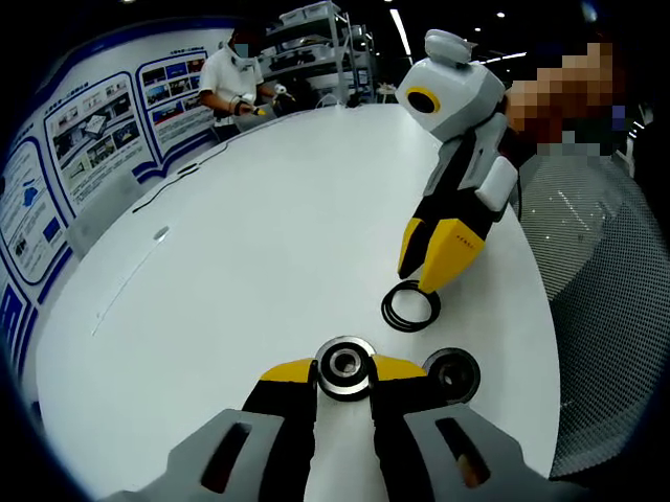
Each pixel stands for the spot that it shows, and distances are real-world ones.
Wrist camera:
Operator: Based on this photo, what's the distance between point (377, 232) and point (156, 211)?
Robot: 0.576 m
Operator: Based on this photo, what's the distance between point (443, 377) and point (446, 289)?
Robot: 0.088 m
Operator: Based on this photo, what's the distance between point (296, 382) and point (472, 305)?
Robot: 0.155 m
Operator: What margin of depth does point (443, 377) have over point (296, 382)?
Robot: 0.030 m
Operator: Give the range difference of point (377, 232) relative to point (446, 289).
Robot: 0.066 m
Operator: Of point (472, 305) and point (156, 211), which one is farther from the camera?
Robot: point (156, 211)
